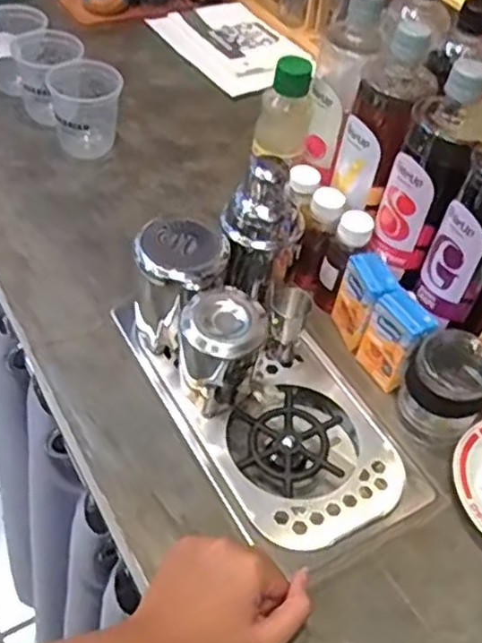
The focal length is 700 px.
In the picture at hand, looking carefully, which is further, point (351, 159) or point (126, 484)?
point (351, 159)

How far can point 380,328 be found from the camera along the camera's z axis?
65.1 centimetres

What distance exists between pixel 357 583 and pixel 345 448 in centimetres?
14.2

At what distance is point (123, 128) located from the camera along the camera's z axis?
88.0 centimetres

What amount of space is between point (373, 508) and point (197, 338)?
20.8 cm

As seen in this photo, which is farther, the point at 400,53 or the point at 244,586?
the point at 400,53

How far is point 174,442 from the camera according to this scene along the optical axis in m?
0.607

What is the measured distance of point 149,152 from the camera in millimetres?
880

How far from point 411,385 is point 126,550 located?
283 mm

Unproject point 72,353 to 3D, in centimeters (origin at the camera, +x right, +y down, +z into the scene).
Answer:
(-15.8, 3.0, 65.3)

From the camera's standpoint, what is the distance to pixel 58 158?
34.07 inches

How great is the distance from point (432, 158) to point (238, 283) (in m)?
0.211

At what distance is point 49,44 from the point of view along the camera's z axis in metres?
0.857

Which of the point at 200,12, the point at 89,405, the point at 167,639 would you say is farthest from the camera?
the point at 200,12

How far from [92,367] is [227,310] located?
0.145 meters

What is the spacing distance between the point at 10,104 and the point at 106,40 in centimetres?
19.0

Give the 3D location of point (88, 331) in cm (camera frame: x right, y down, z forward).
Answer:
(-15.0, 1.0, 68.4)

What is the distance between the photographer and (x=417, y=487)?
613 millimetres

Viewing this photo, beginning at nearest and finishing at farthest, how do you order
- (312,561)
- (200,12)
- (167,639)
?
(167,639)
(312,561)
(200,12)

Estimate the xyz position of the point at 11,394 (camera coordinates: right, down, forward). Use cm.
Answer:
(-26.6, 8.4, 80.7)

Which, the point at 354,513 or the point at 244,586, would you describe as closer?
the point at 244,586

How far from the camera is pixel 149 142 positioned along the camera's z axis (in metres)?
0.888

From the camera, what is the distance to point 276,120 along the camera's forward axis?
688 mm
